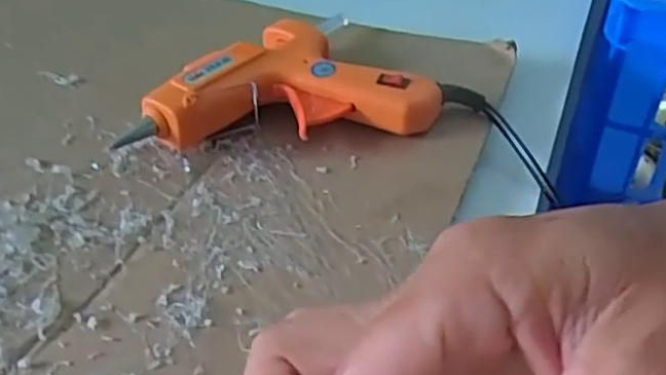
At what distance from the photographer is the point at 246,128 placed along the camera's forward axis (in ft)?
1.196

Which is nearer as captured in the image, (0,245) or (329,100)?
(0,245)

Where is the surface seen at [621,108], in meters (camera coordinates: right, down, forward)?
(0.192, -0.053, 0.481)

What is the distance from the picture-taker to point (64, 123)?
0.381m

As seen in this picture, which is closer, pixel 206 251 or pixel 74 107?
pixel 206 251

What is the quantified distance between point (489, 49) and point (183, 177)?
0.197m

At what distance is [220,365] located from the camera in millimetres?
261

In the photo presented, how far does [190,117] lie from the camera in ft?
1.141

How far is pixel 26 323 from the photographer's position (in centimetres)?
27.9

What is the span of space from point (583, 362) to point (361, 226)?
0.556 ft

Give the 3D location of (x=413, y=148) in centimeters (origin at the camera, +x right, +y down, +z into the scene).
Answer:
(4.0, -1.9, 35.5)

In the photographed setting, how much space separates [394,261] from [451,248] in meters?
0.137

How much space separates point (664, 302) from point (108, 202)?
0.252m

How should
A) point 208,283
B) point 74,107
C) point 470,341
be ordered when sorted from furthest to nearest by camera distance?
point 74,107
point 208,283
point 470,341

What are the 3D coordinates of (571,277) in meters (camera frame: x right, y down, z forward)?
(0.050, 0.019, 0.152)

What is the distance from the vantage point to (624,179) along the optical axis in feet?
1.683

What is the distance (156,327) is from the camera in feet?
0.902

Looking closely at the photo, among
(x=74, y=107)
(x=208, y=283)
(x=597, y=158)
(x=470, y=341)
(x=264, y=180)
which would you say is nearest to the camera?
(x=470, y=341)

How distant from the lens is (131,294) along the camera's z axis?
0.951 feet

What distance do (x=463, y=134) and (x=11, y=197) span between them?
22.0 cm

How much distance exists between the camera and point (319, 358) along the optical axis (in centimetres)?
17.5

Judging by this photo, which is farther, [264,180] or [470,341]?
[264,180]

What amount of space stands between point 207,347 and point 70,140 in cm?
16.0
